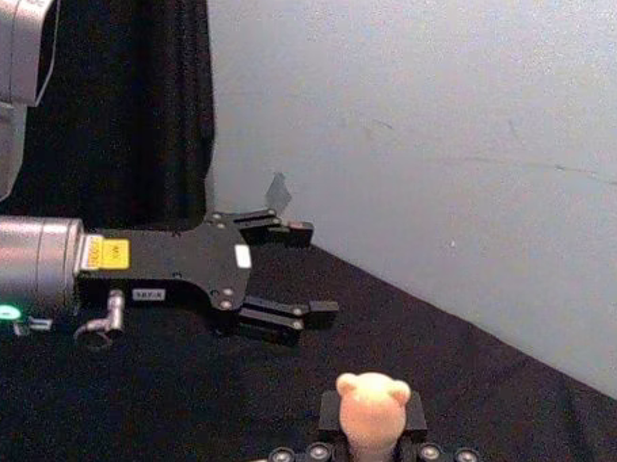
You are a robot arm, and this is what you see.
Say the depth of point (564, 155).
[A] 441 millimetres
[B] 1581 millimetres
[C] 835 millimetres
A

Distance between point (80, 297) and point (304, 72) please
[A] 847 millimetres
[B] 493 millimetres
B

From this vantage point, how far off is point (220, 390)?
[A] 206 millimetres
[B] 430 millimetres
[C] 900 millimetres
B

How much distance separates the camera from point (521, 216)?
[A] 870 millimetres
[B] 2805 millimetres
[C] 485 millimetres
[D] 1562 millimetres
C

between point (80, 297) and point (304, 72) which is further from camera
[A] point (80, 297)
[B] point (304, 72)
B

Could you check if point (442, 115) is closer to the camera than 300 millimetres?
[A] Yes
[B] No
B

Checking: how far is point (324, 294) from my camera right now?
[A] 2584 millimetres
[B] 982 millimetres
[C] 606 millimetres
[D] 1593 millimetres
C

